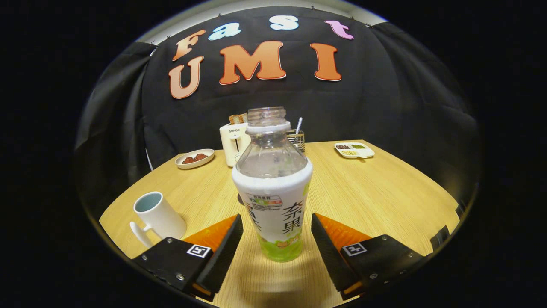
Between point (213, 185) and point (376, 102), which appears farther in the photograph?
point (376, 102)

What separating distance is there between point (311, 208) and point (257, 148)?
215mm

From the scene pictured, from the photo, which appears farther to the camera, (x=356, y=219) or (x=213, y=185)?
(x=213, y=185)

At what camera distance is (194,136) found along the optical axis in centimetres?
75.7

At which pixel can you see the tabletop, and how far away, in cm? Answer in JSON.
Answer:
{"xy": [375, 188], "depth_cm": 26.9}

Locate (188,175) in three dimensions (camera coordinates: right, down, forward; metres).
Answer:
(-0.337, 0.068, 0.449)

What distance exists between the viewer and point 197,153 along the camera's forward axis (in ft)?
2.119

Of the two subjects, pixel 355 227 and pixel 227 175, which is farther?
pixel 227 175

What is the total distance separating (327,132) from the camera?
696mm

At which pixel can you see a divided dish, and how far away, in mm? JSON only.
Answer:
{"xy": [354, 149], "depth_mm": 498}

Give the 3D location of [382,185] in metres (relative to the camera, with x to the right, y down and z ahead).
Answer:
(0.262, 0.073, 0.274)

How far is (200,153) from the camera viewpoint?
0.601 meters

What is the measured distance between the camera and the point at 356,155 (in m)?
0.450

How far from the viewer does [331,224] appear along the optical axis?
113 millimetres

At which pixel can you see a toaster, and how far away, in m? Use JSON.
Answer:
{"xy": [232, 143], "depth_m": 0.440}

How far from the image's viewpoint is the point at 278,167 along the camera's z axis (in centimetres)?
9.2

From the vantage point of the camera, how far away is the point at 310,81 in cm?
58.4

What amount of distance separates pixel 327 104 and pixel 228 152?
0.544 metres

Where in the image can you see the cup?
(156, 216)

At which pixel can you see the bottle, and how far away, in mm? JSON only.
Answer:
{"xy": [272, 188], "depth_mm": 87}

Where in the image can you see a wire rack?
[297, 138]

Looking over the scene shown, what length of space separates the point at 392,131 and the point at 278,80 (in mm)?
752

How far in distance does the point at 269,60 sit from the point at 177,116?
68.5 cm
